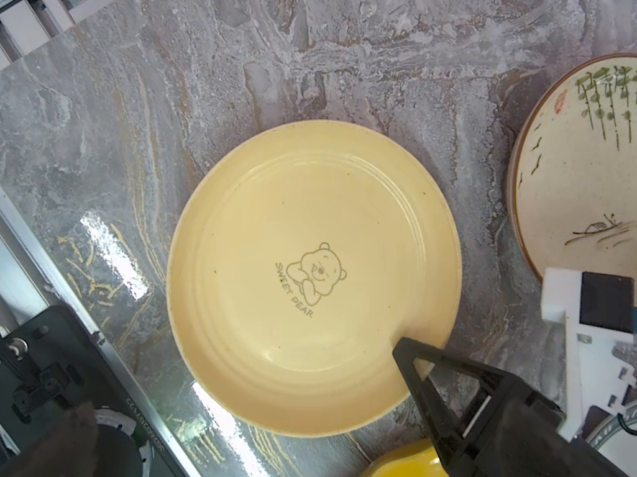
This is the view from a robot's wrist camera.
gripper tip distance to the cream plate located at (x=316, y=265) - 212 millimetres.
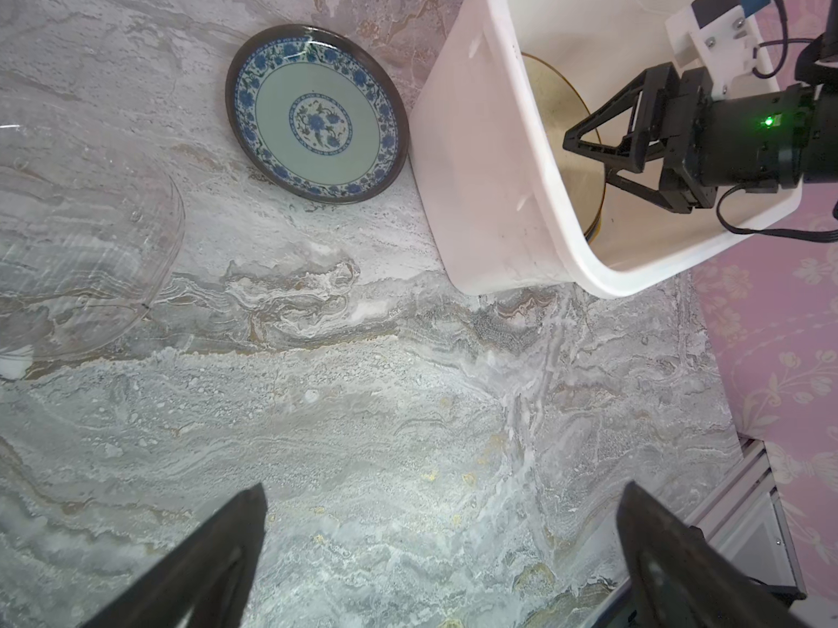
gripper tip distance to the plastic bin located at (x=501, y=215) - 199 millimetres.
